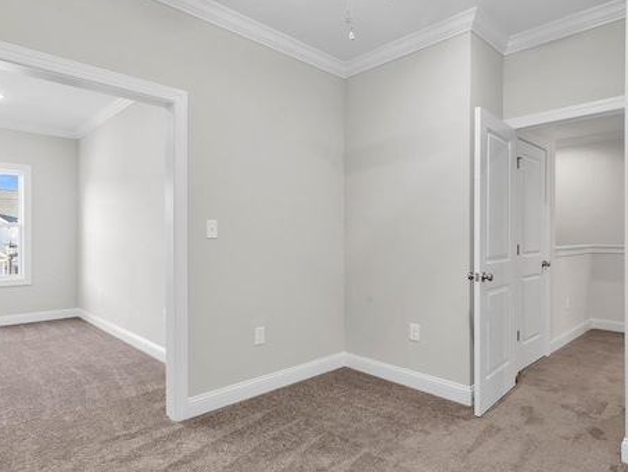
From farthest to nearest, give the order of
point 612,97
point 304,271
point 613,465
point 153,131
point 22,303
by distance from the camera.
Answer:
point 22,303 → point 153,131 → point 304,271 → point 612,97 → point 613,465

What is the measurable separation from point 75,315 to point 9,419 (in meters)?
3.53

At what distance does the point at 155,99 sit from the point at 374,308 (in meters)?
2.29

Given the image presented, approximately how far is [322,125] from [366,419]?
2.32 m

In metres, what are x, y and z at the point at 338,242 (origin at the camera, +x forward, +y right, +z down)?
(3.76, 0.22, 0.06)

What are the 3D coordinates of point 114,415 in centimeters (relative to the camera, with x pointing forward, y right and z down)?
(277, -131, 118)

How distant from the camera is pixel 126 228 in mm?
4612

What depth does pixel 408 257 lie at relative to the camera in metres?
3.30

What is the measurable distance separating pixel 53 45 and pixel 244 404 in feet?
8.00

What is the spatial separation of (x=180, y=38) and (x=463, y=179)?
6.88 ft

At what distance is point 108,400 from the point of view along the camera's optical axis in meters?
3.03

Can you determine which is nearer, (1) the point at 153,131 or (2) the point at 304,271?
(2) the point at 304,271

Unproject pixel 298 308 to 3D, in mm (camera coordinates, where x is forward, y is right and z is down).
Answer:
(3422, -123, 594)

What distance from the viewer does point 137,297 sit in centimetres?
441

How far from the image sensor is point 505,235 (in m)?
3.07

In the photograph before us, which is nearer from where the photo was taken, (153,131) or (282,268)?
(282,268)

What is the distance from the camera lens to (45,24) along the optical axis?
84.7 inches

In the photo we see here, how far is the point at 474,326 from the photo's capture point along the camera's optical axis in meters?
2.73

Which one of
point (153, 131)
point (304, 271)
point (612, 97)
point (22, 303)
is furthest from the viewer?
point (22, 303)

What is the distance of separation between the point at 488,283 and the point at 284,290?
150 cm

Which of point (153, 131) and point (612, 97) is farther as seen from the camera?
point (153, 131)

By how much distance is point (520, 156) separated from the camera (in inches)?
139

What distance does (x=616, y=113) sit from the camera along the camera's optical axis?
2.72 meters
